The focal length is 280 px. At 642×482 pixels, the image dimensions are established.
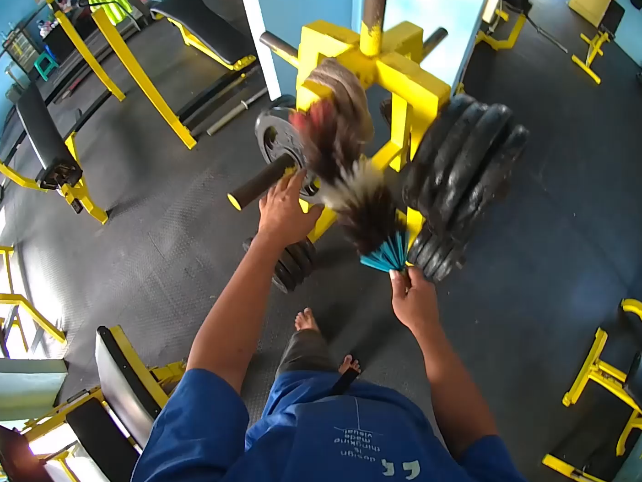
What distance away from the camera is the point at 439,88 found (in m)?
0.470

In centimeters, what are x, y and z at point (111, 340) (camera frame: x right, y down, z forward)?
(-71.8, 34.7, 72.4)

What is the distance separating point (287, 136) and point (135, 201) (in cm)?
158.6

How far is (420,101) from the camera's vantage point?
1.611ft

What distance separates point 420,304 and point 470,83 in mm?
2186

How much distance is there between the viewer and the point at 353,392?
0.433 metres

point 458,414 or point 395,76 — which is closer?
point 458,414

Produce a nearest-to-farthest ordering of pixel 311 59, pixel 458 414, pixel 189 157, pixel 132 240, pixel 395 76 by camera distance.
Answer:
pixel 458 414, pixel 395 76, pixel 311 59, pixel 132 240, pixel 189 157

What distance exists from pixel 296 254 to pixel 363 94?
574 millimetres

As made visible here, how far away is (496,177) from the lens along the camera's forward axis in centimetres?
42.7

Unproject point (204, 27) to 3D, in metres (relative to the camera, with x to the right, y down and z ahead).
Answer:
(-0.925, -1.583, 1.545)

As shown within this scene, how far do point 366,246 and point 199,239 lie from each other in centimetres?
123.6

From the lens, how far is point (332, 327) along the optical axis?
1.267 m

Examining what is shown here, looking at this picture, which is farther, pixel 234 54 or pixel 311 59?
pixel 234 54

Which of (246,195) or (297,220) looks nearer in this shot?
(297,220)

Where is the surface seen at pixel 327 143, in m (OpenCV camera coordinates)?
(0.010, -0.169, 0.472)

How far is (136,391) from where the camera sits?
659mm

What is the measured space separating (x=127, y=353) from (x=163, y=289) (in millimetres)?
695

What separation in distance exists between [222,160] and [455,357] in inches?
64.54

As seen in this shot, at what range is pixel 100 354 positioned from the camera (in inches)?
29.12

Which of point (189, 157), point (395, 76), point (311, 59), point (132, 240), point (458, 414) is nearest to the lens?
point (458, 414)

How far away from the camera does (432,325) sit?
16.49 inches

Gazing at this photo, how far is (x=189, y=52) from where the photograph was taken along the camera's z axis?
6.302ft
